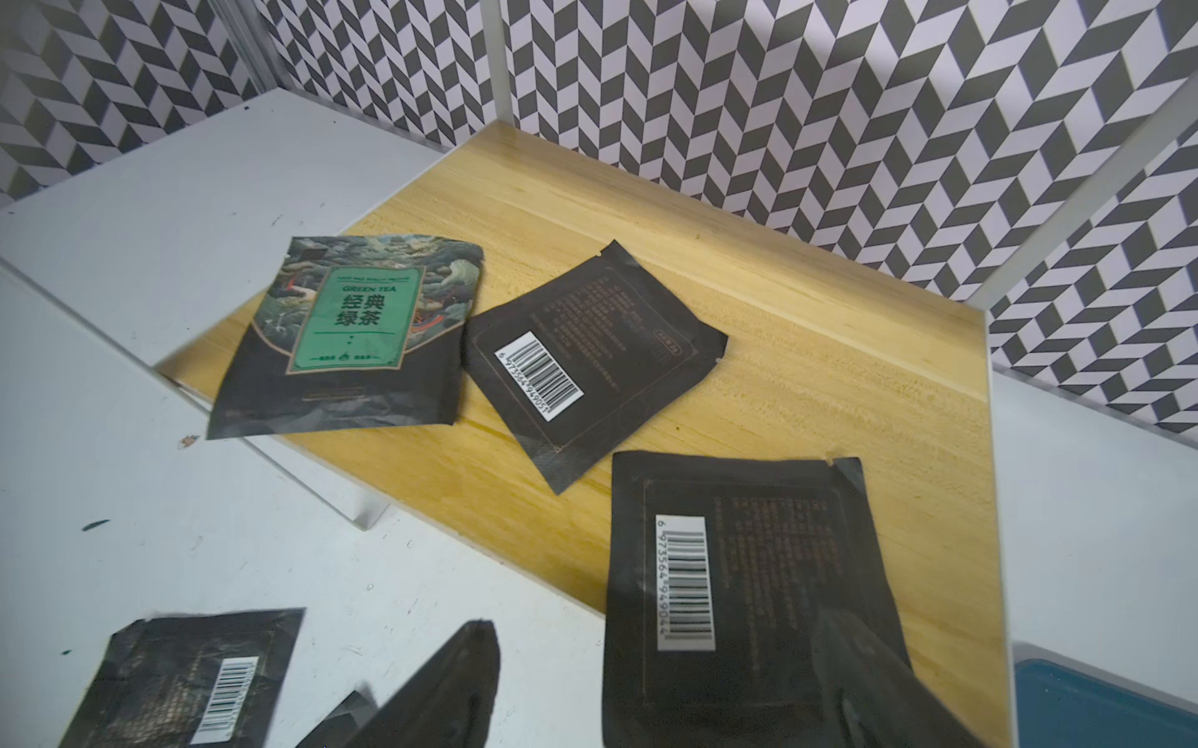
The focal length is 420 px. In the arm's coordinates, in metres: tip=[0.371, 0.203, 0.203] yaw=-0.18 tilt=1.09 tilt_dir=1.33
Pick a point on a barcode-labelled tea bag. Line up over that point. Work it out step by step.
Barcode-labelled tea bag: at (746, 569)
Where the gripper would land: (620, 644)
Offset right in the image: about 0.039 m
Offset up in the image: about 0.020 m
Image right, in the arm's axes = (cos(yaw), sin(yaw)) = (cos(-0.18), sin(-0.18)) = (0.984, -0.179)
Image up, in the arm's axes = (-sin(yaw), cos(yaw)) = (0.179, 0.984)
Move = offset right * image right + offset up * image up = 0.039 * (0.984, -0.179) + 0.020 * (0.179, 0.984) = (0.042, 0.013) m
Goal = tip + move = (0.371, 0.203) + (0.042, 0.013) = (0.413, 0.216) m
Length of the move = sqrt(0.042^2 + 0.013^2) = 0.044 m
Lined up already (within 0.02 m)? 0.044 >= 0.02, so no
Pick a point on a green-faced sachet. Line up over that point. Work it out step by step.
Green-faced sachet: at (353, 331)
Where the gripper would land: (620, 644)
Offset right in the image: about -0.103 m
Offset up in the image: about 0.091 m
Image right, in the arm's axes = (cos(yaw), sin(yaw)) = (cos(-0.18), sin(-0.18)) = (0.984, -0.179)
Image up, in the arm's axes = (-sin(yaw), cos(yaw)) = (0.179, 0.984)
Move = offset right * image right + offset up * image up = -0.103 * (0.984, -0.179) + 0.091 * (0.179, 0.984) = (-0.085, 0.108) m
Goal = tip + move = (0.371, 0.203) + (-0.085, 0.108) = (0.286, 0.311) m
Length of the move = sqrt((-0.085)^2 + 0.108^2) = 0.137 m
Lined up already (within 0.02 m)? 0.137 >= 0.02, so no
